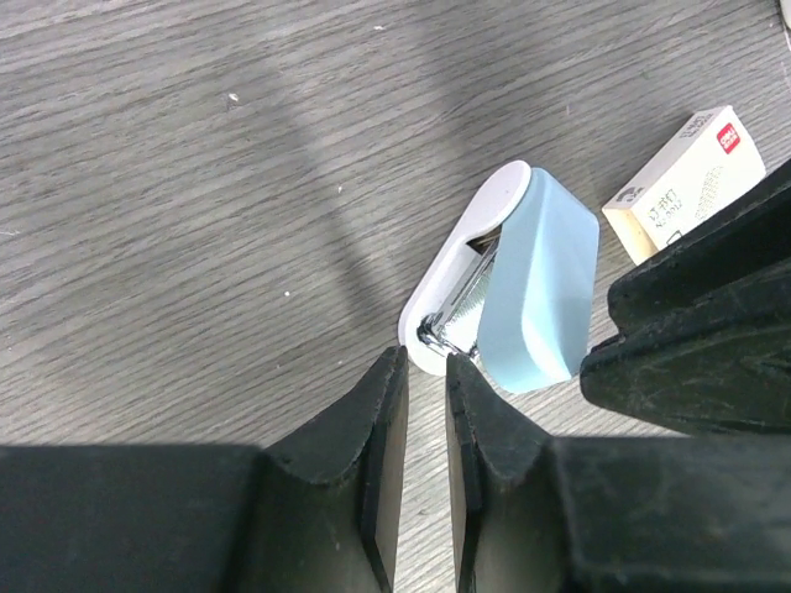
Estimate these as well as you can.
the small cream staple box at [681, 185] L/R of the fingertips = right
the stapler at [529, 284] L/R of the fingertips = right
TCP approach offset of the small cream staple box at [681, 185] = 5.9 cm
